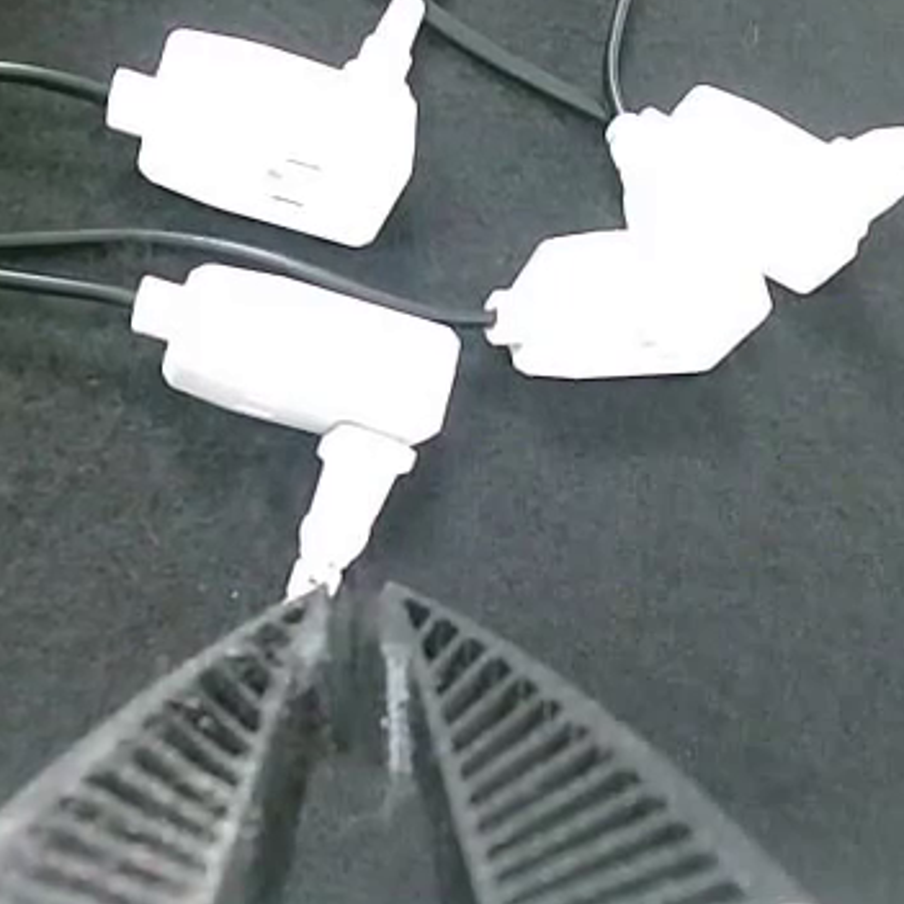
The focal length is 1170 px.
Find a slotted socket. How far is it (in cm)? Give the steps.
Pixel: (274, 130)
Opposite edges: (110, 95), (415, 120)
Size in pixels = sqrt((415 - 110)^2 + (120 - 95)^2) = 306 px
Actual size ≈ 5.5 cm
Distance from the camera = focal length * actual size / size in pixels = 1170 * 5.5 / 306 = 21.0 cm
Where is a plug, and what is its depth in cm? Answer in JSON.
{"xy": [305, 351], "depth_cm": 19.2}
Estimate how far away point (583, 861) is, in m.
0.089
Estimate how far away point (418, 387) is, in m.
0.195
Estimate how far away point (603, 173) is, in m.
0.260
